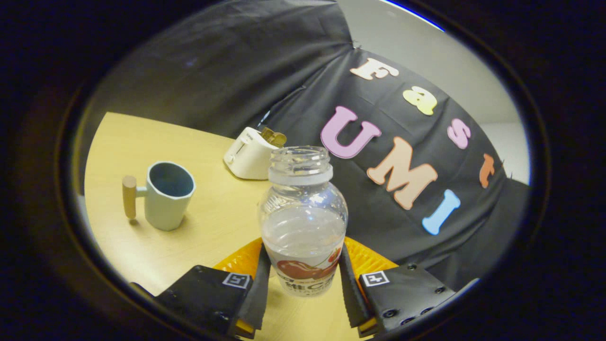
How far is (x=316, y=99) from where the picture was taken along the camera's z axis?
1.005 meters

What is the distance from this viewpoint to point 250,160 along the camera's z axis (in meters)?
0.488

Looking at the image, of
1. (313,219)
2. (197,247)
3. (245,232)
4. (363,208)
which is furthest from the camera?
(363,208)

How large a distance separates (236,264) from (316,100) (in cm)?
116.0

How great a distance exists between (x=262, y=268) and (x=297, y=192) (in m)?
0.067

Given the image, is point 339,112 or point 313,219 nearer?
point 313,219

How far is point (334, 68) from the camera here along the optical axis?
97.4cm

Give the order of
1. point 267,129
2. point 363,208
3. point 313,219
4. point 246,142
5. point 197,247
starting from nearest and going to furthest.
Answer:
point 313,219, point 197,247, point 246,142, point 267,129, point 363,208

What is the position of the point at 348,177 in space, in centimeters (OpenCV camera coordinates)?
(22.8, 0.4, 82.7)

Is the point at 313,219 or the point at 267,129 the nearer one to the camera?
the point at 313,219

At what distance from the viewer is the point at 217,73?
581 mm

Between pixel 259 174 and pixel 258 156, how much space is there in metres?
0.105

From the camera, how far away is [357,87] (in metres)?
0.879

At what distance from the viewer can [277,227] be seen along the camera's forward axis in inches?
3.56

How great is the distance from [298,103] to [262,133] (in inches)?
25.65

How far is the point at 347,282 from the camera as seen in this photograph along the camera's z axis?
0.075 metres

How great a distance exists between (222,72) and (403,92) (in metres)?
1.164

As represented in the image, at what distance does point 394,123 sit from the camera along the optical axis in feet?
2.496

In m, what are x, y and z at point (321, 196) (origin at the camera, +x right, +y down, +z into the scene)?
(0.009, 0.014, 0.096)

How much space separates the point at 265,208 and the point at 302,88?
126.5 centimetres

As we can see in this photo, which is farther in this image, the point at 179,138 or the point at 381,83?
the point at 381,83

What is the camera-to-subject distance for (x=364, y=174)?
0.794 meters

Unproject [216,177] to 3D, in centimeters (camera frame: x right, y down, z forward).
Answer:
(-29.7, 0.3, 44.9)
